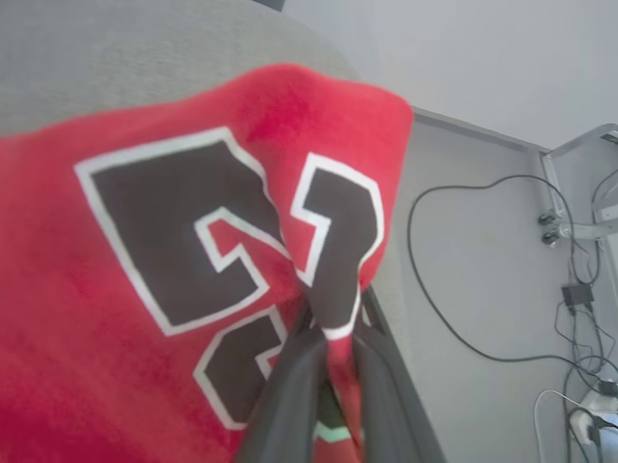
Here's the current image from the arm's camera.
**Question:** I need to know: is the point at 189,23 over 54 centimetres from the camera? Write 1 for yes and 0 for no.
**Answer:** 0

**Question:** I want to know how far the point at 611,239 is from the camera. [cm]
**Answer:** 78.3

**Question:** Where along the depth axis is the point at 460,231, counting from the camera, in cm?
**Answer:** 70.2

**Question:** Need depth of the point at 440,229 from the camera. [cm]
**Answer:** 68.6

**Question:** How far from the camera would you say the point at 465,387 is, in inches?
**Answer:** 23.2

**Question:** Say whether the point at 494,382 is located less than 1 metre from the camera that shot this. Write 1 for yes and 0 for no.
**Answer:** 1

